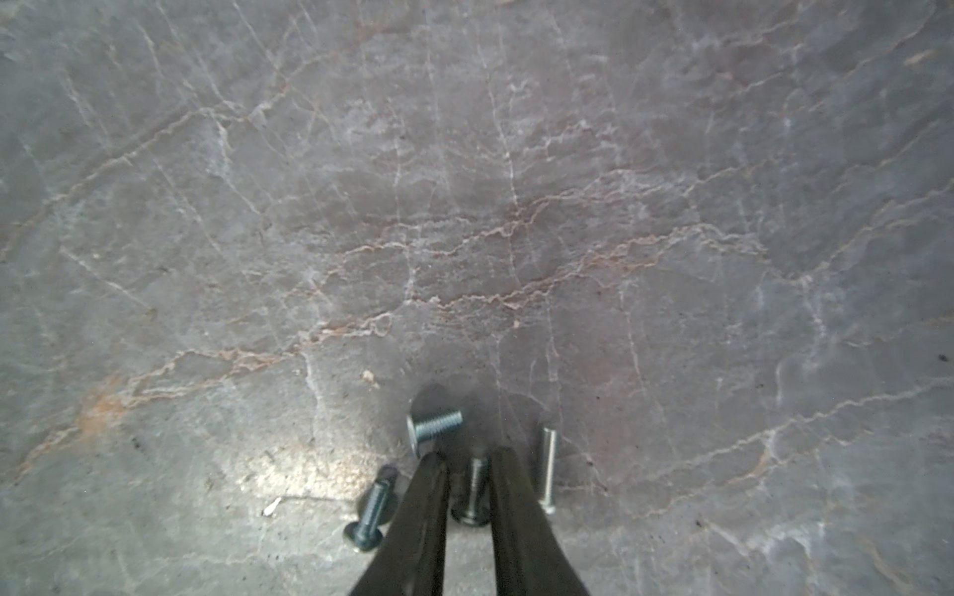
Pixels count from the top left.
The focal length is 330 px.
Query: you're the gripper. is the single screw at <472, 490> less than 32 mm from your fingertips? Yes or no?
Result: yes
